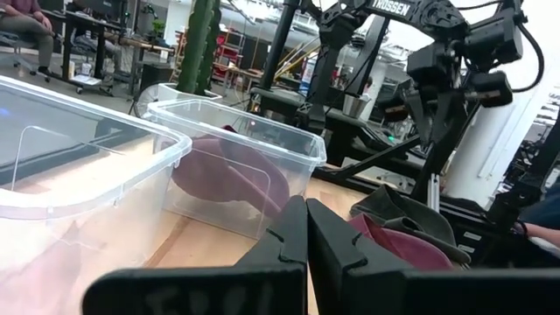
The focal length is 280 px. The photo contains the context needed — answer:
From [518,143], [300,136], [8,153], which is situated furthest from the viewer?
[518,143]

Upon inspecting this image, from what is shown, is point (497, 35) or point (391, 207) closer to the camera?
point (497, 35)

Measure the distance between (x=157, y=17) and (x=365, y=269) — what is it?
469.6 cm

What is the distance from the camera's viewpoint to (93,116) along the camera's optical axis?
15.14 inches

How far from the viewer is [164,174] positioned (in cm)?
31.8

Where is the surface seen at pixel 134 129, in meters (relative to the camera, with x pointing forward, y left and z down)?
(0.379, 0.199, -0.042)

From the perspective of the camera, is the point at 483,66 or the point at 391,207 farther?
the point at 391,207

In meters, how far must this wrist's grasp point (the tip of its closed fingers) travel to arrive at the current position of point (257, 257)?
0.049

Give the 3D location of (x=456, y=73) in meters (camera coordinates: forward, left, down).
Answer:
(0.437, -0.271, -0.136)

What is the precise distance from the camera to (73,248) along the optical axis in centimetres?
20.9

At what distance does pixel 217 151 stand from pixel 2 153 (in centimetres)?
26.8

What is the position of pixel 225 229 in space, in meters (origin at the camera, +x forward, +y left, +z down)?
(0.450, 0.091, 0.110)

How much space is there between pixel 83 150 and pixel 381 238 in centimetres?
45.2

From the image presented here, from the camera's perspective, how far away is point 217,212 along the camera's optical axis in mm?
437

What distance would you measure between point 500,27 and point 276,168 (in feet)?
1.195

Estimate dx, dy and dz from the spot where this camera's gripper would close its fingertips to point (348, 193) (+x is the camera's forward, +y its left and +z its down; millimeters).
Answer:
(682, -175, 74)

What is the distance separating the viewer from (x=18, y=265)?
181mm

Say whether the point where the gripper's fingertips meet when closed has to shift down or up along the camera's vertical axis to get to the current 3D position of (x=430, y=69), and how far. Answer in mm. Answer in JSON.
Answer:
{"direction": "up", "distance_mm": 163}

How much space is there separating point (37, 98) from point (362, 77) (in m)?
1.037

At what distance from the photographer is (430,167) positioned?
2.622 feet

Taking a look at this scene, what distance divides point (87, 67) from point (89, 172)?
423.5cm

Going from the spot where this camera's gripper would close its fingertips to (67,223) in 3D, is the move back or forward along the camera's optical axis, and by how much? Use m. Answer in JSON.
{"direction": "forward", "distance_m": 0.086}

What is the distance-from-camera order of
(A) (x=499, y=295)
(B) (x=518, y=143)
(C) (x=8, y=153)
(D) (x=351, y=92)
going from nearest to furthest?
(A) (x=499, y=295) → (C) (x=8, y=153) → (D) (x=351, y=92) → (B) (x=518, y=143)

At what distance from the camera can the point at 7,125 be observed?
0.393 meters

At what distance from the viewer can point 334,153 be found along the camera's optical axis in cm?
117.9

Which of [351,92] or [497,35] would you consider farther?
[351,92]

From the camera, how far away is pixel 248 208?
16.64 inches
